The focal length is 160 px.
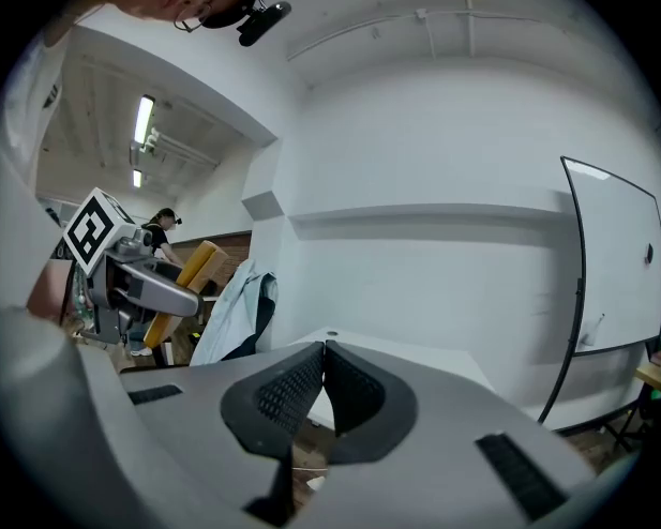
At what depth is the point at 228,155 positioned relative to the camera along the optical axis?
1997 millimetres

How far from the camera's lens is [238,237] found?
167.6 cm

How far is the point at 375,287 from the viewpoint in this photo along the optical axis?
37.46 inches

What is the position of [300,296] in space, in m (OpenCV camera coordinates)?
(-0.228, 0.241, 1.203)

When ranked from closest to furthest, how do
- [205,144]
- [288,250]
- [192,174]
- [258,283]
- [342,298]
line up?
[258,283]
[342,298]
[288,250]
[205,144]
[192,174]

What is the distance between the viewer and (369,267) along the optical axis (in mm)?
981

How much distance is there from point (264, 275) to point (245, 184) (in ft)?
2.984

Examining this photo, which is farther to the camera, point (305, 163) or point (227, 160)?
point (227, 160)

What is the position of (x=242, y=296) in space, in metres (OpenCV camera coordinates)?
(-0.453, 0.164, 0.766)

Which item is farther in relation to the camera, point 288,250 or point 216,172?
point 216,172

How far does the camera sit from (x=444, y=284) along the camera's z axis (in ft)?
2.537

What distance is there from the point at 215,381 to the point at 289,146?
1.442 m

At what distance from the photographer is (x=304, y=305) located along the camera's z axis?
46.34 inches

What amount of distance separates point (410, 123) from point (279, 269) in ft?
4.305

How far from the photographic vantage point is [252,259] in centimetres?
82.1

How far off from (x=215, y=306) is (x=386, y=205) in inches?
41.97

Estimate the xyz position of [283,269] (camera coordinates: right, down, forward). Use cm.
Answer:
(-34.0, 3.5, 113.8)

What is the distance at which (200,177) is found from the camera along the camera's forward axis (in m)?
2.572

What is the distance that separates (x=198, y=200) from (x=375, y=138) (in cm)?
311.9

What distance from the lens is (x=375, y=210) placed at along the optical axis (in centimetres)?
89.0

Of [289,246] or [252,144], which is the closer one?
[289,246]

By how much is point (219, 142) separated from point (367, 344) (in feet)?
10.960

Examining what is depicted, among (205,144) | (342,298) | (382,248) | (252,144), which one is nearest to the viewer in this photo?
(382,248)
